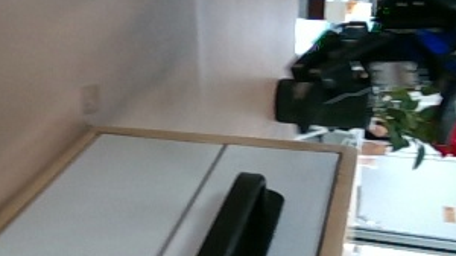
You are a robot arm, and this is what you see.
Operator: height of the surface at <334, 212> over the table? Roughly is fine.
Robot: 199 millimetres
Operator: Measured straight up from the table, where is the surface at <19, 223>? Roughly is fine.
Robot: 20 millimetres
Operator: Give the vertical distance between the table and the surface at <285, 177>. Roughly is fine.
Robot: 165 millimetres
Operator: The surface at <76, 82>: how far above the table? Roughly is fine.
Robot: 0 millimetres
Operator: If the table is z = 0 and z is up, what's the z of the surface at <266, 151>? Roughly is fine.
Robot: 145 millimetres
